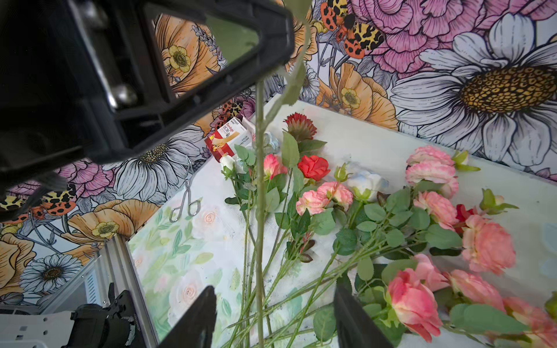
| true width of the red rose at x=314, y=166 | 7 centimeters |
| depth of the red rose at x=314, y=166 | 46 centimeters |
